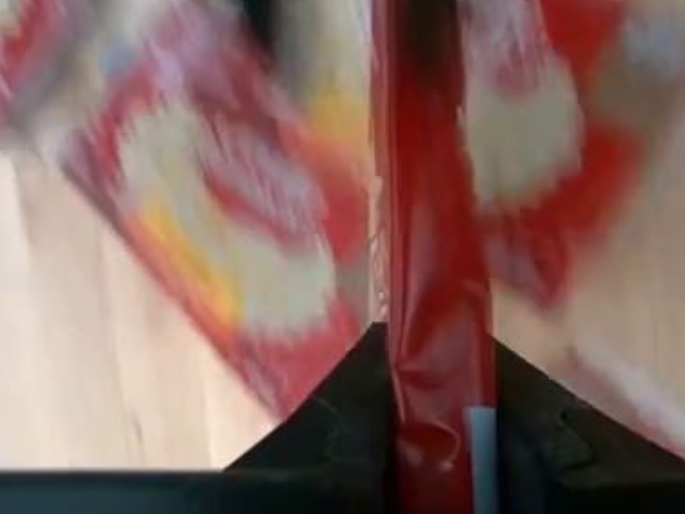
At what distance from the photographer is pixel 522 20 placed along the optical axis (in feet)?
0.60

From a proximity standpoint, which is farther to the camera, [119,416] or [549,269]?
[119,416]

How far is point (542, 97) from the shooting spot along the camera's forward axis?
18.2cm

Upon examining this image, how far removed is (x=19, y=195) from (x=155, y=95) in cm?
10.3

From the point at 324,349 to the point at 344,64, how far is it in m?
0.10

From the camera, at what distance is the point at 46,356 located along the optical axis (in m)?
0.30

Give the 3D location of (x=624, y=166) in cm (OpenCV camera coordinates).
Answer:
(8.7, -2.8, 17.6)

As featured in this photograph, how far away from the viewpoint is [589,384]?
203 mm

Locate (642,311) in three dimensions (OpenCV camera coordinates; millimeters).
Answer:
(103, 19, 196)

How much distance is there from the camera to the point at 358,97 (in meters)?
0.20

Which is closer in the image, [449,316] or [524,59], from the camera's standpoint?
[449,316]

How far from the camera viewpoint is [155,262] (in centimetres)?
25.1

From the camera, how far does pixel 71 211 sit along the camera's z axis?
0.930 feet

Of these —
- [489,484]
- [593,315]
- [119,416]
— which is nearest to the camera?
[489,484]

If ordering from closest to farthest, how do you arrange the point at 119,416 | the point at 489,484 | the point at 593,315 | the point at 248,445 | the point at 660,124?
the point at 489,484, the point at 660,124, the point at 593,315, the point at 248,445, the point at 119,416

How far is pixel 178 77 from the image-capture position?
237 millimetres

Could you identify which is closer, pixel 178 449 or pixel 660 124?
pixel 660 124

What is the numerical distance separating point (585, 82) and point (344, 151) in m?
0.08

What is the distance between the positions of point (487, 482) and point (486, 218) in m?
0.13

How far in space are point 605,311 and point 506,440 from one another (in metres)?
0.15

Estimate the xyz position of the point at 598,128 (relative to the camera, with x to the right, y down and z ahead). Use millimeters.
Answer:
(80, -40, 178)

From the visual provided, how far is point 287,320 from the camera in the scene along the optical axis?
23.1 centimetres

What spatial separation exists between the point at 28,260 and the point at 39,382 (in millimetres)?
62
